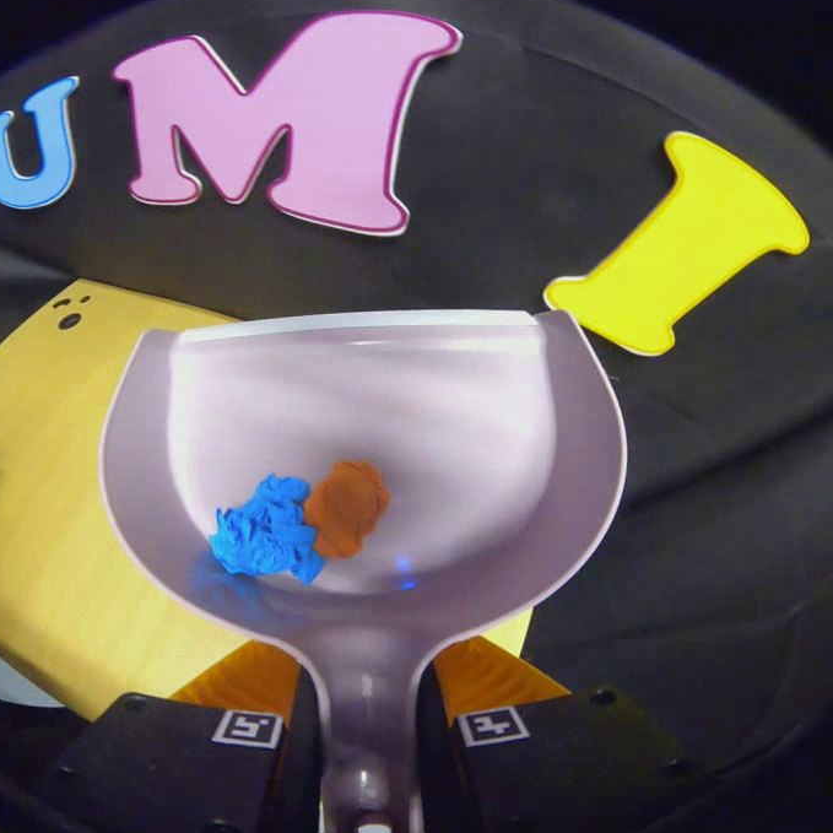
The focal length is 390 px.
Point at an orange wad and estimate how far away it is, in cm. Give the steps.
Location: (347, 507)
Opposite edges: (312, 486), (374, 529)
Apparent size = √((374 − 312)² + (529 − 486)²) = 75 px
Actual size ≈ 3.1 cm
Distance = focal length × actual size ÷ apparent size = 390 × 3.1 ÷ 75 = 16.1 cm
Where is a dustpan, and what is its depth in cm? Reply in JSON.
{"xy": [362, 421], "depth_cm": 16.2}
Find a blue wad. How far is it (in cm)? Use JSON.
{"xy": [264, 537], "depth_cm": 14.3}
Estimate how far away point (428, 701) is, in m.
0.079
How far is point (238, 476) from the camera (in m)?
0.160
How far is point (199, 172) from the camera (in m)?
0.298
